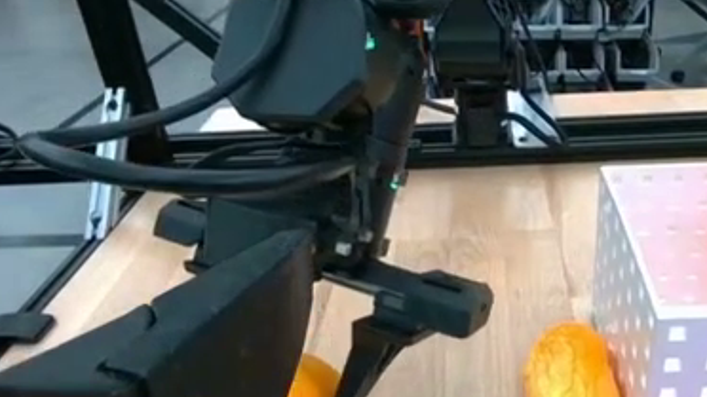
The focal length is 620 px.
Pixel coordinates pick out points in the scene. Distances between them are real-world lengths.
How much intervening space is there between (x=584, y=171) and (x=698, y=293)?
0.232m

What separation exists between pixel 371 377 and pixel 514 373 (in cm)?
13.3

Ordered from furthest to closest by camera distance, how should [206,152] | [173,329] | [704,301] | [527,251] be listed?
[206,152], [527,251], [704,301], [173,329]

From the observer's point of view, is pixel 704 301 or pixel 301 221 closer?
pixel 301 221

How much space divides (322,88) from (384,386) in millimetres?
247

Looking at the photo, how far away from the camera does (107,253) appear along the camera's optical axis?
606 mm

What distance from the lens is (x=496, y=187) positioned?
1.994ft

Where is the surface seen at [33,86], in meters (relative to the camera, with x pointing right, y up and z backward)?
(-1.574, 0.571, -3.333)

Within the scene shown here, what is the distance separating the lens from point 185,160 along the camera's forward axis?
2.346 ft

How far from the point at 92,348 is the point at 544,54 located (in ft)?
7.452

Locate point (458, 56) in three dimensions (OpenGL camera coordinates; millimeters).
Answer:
(101, 136, -572)

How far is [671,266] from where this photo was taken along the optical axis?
386 millimetres

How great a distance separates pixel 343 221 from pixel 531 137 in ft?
1.412

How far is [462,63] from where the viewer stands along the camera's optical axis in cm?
57.8

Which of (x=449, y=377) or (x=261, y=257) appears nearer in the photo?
(x=261, y=257)

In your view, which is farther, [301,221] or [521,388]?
[521,388]

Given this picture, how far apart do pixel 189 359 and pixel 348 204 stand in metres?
0.202

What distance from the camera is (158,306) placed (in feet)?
0.265

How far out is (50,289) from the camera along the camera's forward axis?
57.2 centimetres

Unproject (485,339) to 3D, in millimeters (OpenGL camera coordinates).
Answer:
(95, -100, -440)

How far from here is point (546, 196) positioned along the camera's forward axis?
1.908 ft

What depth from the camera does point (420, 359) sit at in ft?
1.423

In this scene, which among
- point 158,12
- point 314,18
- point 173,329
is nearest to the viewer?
point 173,329
